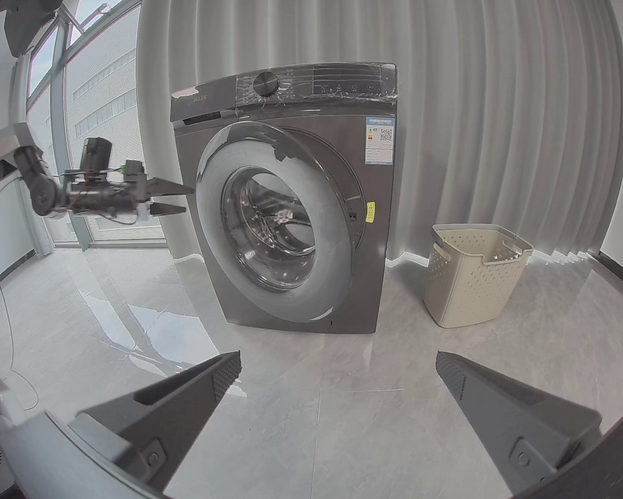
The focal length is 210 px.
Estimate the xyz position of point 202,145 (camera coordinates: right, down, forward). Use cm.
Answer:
(-29.0, -26.9, 49.6)

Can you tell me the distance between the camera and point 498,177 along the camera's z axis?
2.779 feet

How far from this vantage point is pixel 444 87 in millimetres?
710

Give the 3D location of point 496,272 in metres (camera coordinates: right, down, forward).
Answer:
(0.622, 0.081, 0.560)

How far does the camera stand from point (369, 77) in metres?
0.364

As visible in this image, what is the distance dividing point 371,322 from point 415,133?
865 millimetres

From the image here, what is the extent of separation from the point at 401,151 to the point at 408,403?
99.8 centimetres

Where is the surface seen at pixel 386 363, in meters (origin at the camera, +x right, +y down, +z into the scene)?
(0.238, 0.378, 0.620)

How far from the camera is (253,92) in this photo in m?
0.413

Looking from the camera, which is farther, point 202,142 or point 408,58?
point 408,58

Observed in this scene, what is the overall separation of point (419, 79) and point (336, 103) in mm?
698

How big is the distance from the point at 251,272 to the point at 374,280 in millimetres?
378

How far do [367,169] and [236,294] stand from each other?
584 mm

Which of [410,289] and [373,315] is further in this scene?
[410,289]

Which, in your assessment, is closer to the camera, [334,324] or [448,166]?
[334,324]

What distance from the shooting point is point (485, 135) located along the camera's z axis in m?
0.743

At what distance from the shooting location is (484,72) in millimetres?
603

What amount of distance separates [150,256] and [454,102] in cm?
214.2

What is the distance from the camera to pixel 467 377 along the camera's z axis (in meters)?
0.067

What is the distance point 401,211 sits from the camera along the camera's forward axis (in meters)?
1.034

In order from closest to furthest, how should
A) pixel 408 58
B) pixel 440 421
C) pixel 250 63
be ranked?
pixel 440 421 → pixel 408 58 → pixel 250 63

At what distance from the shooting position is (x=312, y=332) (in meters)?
0.760

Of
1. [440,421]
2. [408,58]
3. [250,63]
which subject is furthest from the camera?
[250,63]
